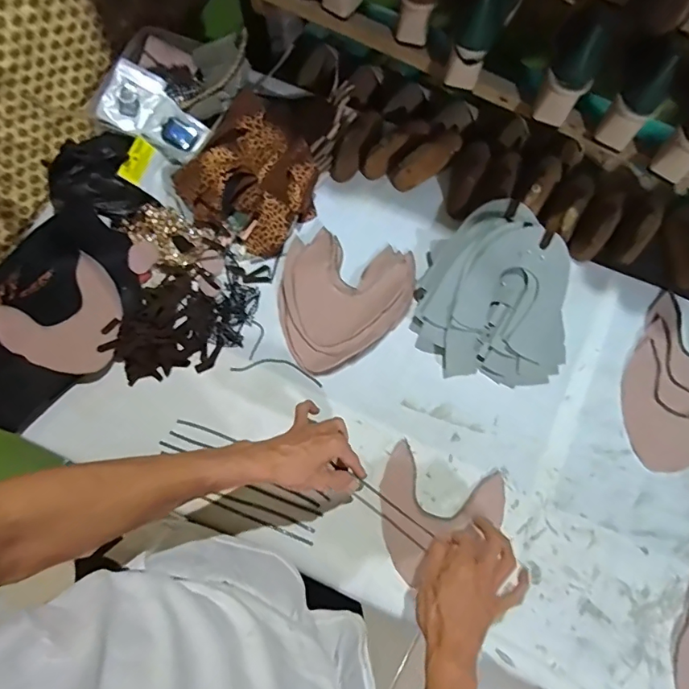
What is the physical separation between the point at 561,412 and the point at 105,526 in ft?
1.911

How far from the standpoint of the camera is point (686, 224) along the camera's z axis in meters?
0.706

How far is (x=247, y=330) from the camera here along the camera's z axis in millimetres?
710

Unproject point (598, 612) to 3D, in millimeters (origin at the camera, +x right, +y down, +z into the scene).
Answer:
(322, 341, 607)

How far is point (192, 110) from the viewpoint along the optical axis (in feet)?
2.474

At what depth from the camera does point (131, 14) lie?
0.807 meters

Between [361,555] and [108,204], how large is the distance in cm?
61.2

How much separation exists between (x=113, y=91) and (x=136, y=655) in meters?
0.748

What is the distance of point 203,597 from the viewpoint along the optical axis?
38.7 centimetres

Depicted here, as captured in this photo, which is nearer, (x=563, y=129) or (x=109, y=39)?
(x=563, y=129)

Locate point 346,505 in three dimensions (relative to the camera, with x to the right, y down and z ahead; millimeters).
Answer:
(3, 215, 641)

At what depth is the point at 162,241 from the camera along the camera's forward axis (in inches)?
28.52

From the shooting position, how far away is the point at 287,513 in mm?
637

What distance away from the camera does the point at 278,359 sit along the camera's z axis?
69.6cm

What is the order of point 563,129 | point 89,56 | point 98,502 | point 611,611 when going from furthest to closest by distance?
point 89,56 > point 563,129 > point 611,611 > point 98,502

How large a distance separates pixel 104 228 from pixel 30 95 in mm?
254

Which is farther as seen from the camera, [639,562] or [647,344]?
[647,344]

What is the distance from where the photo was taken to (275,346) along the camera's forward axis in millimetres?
700

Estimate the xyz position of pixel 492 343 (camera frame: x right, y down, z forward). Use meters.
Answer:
(0.208, -0.002, 0.674)

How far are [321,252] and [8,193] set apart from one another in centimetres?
53.2

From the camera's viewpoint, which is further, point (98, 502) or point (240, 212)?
point (240, 212)

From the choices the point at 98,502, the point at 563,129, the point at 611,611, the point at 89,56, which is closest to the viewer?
the point at 98,502

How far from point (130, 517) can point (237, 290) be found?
1.287 ft
